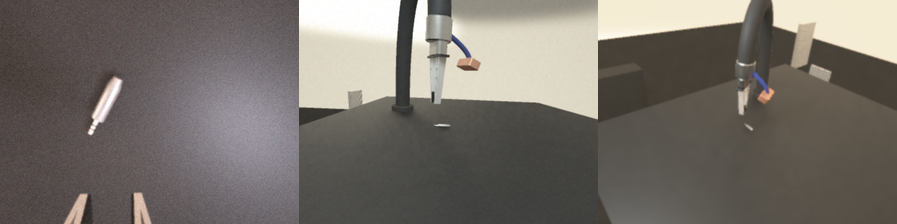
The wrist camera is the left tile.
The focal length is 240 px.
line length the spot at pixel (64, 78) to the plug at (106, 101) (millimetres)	35
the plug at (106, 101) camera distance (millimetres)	162
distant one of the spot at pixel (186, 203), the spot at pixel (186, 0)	spot at pixel (186, 203)
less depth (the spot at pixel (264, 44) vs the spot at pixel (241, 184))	spot at pixel (264, 44)
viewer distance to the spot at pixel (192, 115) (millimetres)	180
